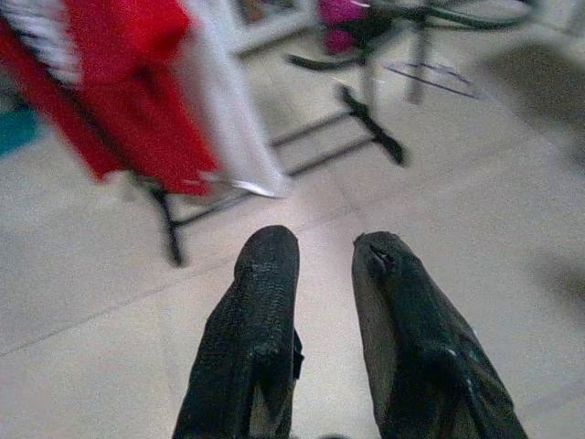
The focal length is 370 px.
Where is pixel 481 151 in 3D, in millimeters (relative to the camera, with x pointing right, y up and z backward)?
(477, 171, -953)

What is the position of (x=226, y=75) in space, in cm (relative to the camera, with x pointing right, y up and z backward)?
(-13.4, 27.5, -71.8)

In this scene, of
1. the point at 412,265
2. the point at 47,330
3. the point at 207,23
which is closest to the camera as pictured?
the point at 412,265

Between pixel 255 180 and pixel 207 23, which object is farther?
pixel 255 180

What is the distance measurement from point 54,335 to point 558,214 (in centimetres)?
122.1

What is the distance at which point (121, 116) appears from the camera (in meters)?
0.730

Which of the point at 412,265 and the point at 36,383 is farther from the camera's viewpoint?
the point at 36,383

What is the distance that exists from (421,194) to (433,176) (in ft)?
0.204

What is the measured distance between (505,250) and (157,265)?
0.830 metres

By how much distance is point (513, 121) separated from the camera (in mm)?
986

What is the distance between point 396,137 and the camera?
1.035 m

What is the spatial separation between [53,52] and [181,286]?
1.778 ft

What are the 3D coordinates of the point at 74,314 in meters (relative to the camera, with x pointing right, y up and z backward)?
(-0.550, -0.239, -0.923)

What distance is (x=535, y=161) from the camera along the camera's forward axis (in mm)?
908

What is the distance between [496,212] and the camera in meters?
0.858

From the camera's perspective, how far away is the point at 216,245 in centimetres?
94.8

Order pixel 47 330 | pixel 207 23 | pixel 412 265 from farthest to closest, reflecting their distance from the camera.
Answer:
pixel 47 330, pixel 207 23, pixel 412 265

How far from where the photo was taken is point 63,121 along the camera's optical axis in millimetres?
818

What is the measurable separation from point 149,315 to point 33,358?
29.6cm

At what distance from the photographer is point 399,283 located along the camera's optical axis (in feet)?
0.233

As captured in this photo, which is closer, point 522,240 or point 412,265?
point 412,265

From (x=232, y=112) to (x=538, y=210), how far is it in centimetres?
72.5

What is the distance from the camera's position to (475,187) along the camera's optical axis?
89.9 cm
